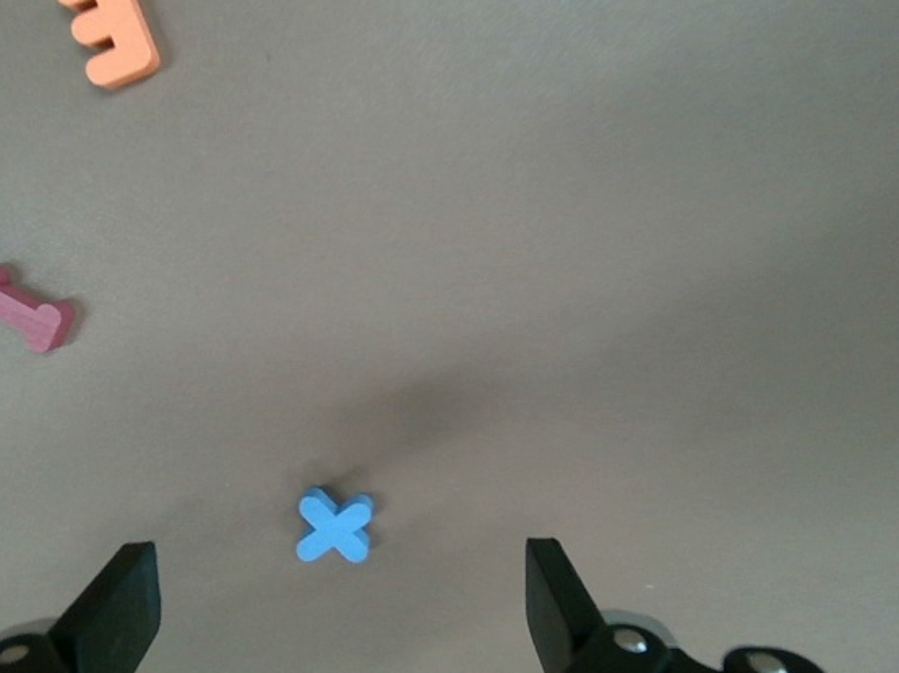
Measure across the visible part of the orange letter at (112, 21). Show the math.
Actual size: about 2.0 cm
Endpoints: (75, 37), (139, 10)
Apparent size = sqrt((139 - 75)^2 + (37 - 10)^2) = 69 px
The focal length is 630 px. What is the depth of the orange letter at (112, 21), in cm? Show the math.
Distance from the camera = focal length * actual size / apparent size = 630 * 2.0 / 69 = 18.3 cm
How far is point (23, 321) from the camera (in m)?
0.198
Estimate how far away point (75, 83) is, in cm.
19.2
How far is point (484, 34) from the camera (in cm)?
18.7
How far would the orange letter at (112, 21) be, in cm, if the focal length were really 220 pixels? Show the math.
Distance from the camera = focal length * actual size / apparent size = 220 * 2.0 / 69 = 6.4 cm
